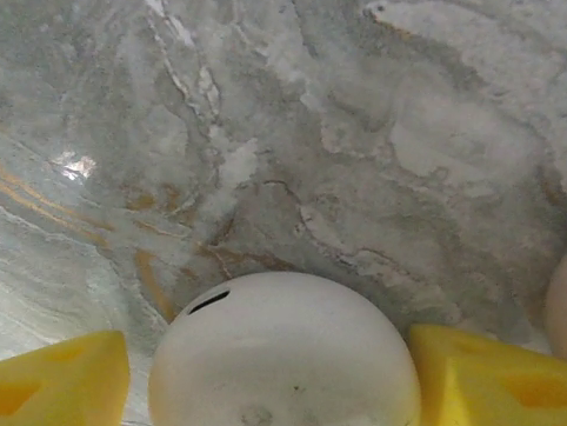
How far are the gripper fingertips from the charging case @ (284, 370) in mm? 21 mm.
